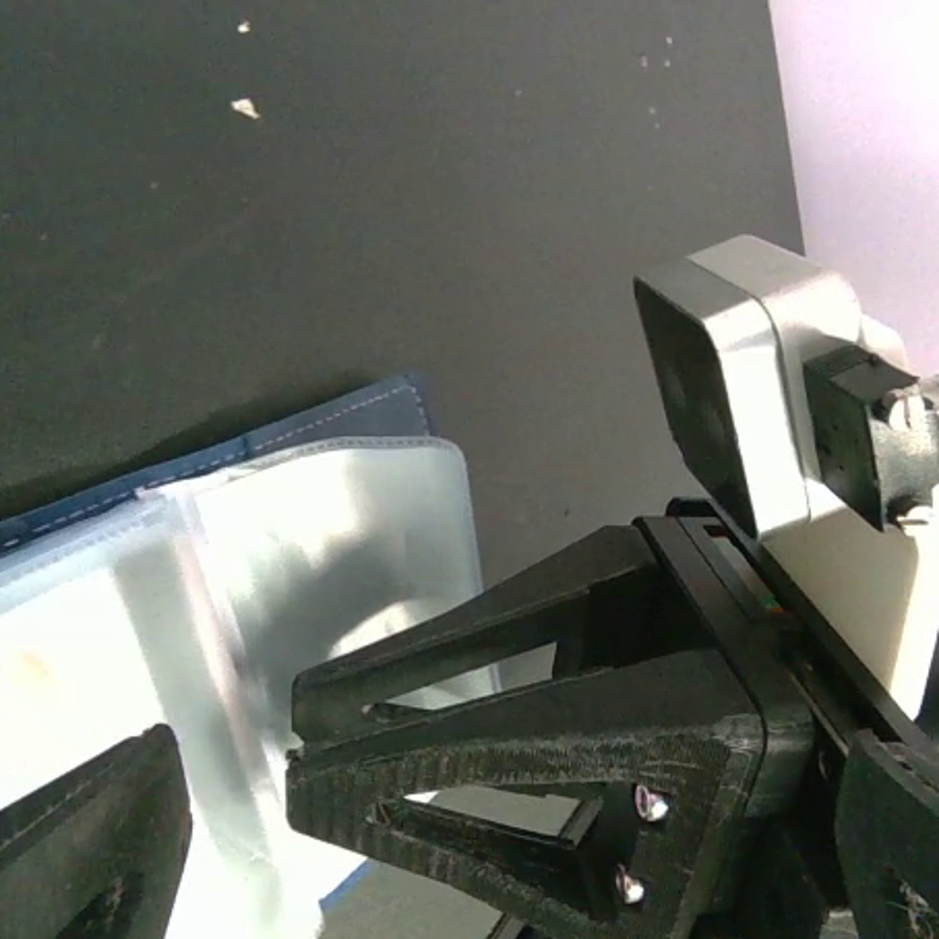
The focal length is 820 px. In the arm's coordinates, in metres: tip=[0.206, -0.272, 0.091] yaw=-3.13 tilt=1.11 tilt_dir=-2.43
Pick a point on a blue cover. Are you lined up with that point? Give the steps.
Blue cover: at (385, 408)
Where the gripper would land if lowered straight down: (112, 732)
Error right in the picture ≈ 0.064 m
Error up in the picture ≈ 0.074 m
Picture right, in the arm's axes = (cos(yaw), sin(yaw)) = (cos(-3.13), sin(-3.13)) = (-1.000, -0.012)
Picture up, in the arm's axes = (-sin(yaw), cos(yaw)) = (0.012, -1.000)
Move = error right × picture right + error up × picture up = 0.064 × (-1.000, -0.012) + 0.074 × (0.012, -1.000) = (-0.063, -0.075) m
Goal = tip + move = (0.206, -0.272) + (-0.063, -0.075) = (0.143, -0.347) m
Distance to move = √((-0.063)² + (-0.075)²) = 0.098 m
Lined up (within 0.02 m)? 0.098 ≥ 0.02, so no
